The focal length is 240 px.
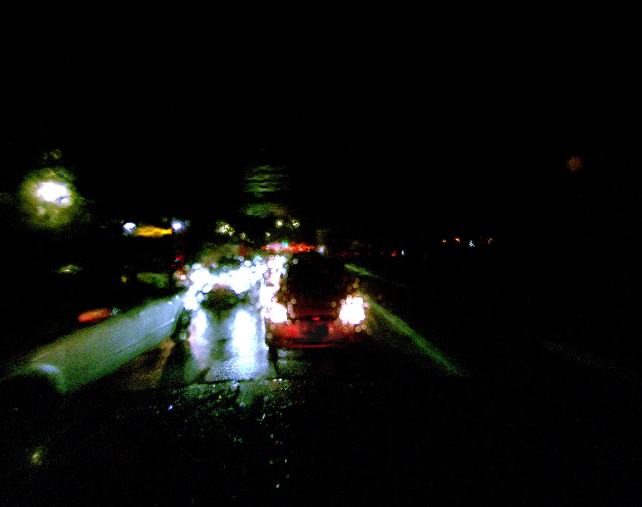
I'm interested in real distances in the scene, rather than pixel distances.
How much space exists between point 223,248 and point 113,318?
5556 millimetres

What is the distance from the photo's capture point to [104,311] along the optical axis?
107 inches

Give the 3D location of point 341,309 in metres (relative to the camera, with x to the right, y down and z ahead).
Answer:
(0.31, 0.86, 3.72)

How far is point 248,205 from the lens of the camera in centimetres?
1746

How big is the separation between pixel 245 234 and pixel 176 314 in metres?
74.5

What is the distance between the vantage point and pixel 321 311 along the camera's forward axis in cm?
370

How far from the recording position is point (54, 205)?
1081 cm

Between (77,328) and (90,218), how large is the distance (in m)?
14.4

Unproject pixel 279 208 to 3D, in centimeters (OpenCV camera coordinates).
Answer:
(-319, -348, 1829)

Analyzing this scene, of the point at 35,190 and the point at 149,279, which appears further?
the point at 35,190

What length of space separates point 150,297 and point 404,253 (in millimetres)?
60058

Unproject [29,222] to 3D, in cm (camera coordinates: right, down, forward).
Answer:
(-1222, -130, 980)

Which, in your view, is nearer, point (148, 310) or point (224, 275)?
point (148, 310)

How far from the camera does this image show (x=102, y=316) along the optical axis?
2.74 metres

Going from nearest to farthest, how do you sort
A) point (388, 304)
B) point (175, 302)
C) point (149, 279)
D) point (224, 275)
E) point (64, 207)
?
1. point (149, 279)
2. point (175, 302)
3. point (388, 304)
4. point (224, 275)
5. point (64, 207)

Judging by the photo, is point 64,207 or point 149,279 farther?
point 64,207

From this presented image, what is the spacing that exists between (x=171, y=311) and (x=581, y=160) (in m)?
5.94

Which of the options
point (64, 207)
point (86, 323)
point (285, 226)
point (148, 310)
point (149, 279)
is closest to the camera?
point (86, 323)

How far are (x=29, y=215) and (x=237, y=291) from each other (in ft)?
32.6

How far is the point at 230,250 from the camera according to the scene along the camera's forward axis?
8.22 m

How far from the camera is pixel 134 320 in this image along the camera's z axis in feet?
10.2

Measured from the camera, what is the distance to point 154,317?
137 inches

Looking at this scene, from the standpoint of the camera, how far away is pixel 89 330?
2342mm
